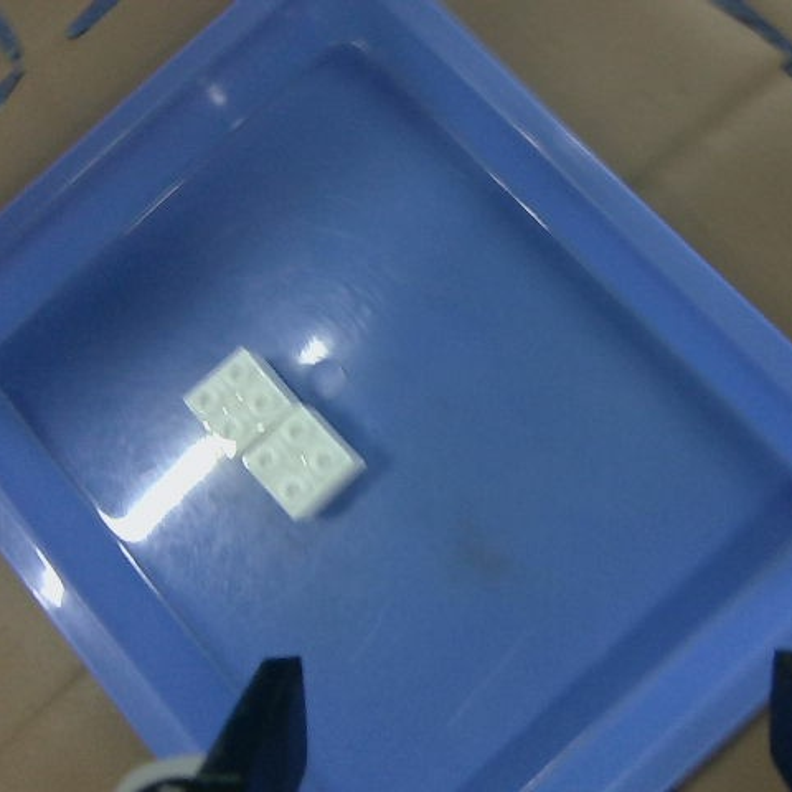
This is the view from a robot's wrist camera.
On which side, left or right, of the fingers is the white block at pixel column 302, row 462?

left

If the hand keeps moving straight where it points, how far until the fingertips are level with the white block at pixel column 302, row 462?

133 millimetres

